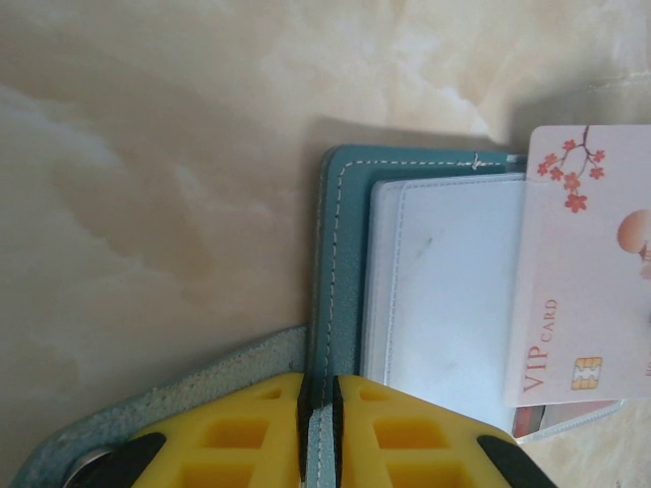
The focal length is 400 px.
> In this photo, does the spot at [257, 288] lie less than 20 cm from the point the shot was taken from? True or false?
True.
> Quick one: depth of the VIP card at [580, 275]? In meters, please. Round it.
0.11 m.
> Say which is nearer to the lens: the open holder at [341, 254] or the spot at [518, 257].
The open holder at [341, 254].
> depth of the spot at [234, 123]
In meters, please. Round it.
0.07 m.
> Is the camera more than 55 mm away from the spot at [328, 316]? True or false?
True.
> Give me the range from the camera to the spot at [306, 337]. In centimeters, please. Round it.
9 cm.
